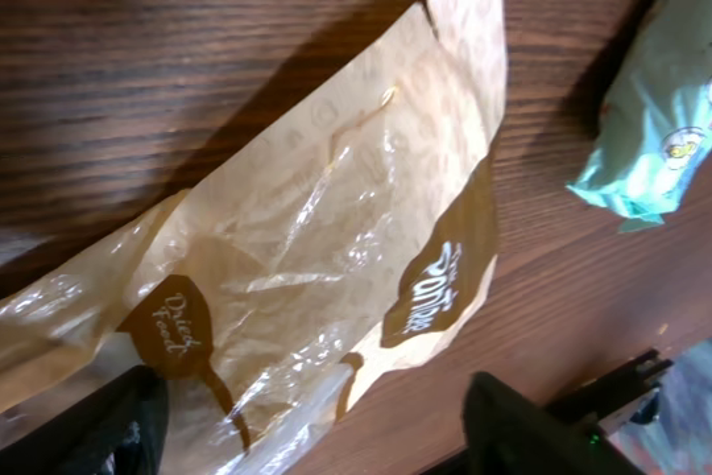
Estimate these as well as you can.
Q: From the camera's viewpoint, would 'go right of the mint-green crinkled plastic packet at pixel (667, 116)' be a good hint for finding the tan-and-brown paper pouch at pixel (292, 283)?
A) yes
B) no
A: B
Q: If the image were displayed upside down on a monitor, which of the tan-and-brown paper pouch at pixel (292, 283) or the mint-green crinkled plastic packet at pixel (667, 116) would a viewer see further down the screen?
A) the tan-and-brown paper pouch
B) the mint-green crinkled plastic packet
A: B
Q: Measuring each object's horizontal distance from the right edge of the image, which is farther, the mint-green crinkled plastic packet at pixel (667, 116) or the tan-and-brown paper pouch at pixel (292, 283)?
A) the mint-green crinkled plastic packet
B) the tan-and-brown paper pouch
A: B
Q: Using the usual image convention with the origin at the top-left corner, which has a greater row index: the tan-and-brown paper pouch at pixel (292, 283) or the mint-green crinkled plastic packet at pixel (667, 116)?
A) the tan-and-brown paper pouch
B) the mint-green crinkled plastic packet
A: A
